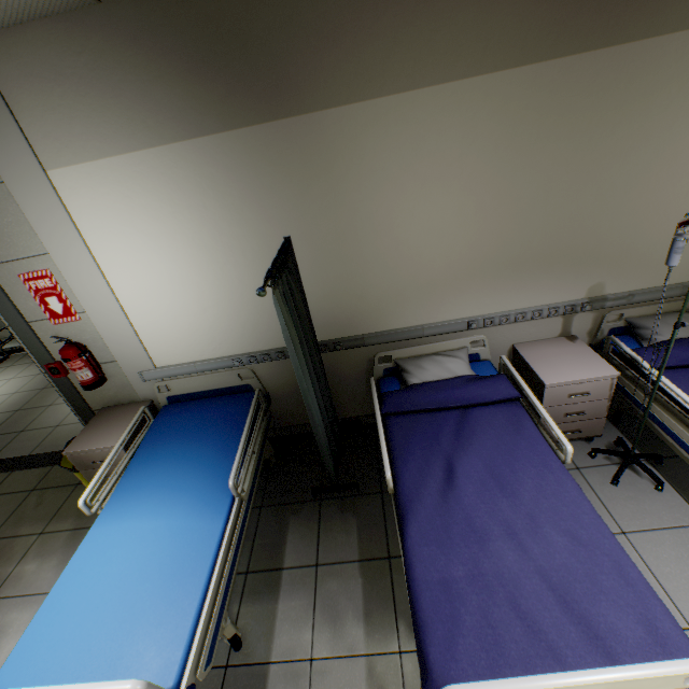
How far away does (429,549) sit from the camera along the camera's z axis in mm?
1732

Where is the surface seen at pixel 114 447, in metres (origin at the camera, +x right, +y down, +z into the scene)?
(-1.78, 0.80, 2.67)

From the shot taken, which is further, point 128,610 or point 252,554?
point 252,554

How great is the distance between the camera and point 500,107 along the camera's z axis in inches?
83.2

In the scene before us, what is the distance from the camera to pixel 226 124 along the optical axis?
215 centimetres

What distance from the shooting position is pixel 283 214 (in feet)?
7.96

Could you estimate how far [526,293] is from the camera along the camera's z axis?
9.02 feet

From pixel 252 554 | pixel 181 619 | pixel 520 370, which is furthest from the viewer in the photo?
pixel 520 370

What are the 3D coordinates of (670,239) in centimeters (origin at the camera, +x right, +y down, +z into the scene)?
(240, -77, 254)

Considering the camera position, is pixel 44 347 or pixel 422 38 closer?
pixel 422 38

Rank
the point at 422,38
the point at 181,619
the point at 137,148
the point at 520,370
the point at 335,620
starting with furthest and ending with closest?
the point at 520,370 → the point at 137,148 → the point at 335,620 → the point at 422,38 → the point at 181,619

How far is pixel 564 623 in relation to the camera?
140 centimetres

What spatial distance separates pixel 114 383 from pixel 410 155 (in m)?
3.15

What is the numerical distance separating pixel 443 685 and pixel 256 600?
138 cm

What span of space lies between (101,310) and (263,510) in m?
2.08

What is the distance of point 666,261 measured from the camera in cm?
176

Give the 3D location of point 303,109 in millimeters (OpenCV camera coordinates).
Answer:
(-254, -1442, 2111)

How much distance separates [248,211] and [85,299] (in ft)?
5.00

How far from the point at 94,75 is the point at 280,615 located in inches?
135

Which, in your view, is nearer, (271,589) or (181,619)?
(181,619)

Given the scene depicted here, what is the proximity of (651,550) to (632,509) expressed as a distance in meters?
0.27

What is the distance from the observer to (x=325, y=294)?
274 cm

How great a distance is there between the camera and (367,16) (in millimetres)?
1896
